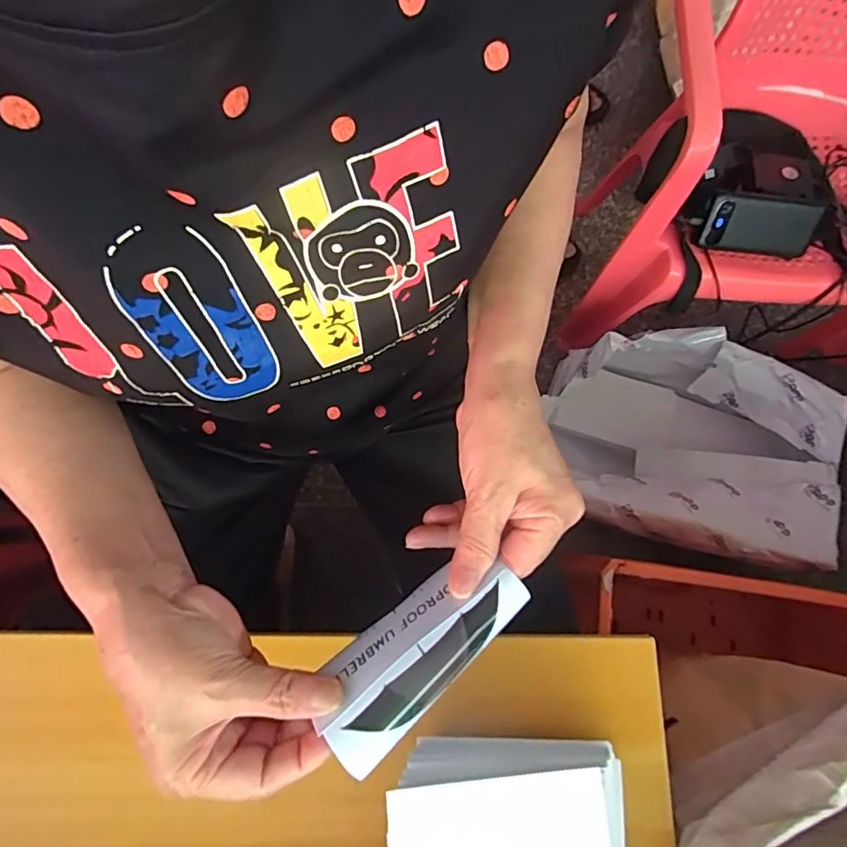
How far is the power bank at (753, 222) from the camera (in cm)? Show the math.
Edges: (703, 221), (815, 234)
True size ≈ 14.6 cm
Apparent size = √((815 - 703)² + (234 - 221)²) = 113 px
Focal length ≈ 520 px
Distance from the camera = focal length · true size / apparent size = 520 · 14.6 / 113 = 67.2 cm
